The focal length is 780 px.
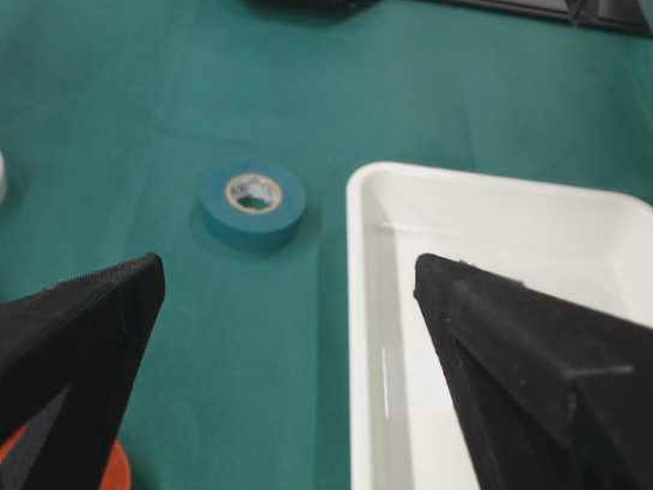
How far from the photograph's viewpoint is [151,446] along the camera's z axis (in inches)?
15.52

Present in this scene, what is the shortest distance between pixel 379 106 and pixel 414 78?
0.057 metres

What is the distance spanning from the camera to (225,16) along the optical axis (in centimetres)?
67.5

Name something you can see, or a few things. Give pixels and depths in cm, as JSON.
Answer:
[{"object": "white case", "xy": [523, 246], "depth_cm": 54.5}, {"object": "teal roll", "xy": [251, 201], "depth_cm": 52.2}]

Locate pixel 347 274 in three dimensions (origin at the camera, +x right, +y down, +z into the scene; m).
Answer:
(0.013, 0.019, 0.500)

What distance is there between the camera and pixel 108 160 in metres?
0.530

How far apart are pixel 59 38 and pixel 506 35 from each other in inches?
15.95

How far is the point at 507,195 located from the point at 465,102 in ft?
0.498

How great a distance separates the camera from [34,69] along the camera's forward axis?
58.1cm

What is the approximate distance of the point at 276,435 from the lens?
41.2cm

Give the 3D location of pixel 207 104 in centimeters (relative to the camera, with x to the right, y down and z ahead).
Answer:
(-9.1, -10.7, 59.0)

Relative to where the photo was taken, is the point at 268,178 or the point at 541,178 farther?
the point at 541,178

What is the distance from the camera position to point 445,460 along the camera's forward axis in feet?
1.382

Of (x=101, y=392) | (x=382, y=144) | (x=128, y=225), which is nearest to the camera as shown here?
(x=101, y=392)

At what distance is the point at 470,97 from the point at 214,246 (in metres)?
0.282

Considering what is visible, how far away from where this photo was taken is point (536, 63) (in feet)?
2.339

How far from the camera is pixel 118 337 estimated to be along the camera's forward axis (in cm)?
12.9

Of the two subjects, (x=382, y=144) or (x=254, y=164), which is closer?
(x=254, y=164)
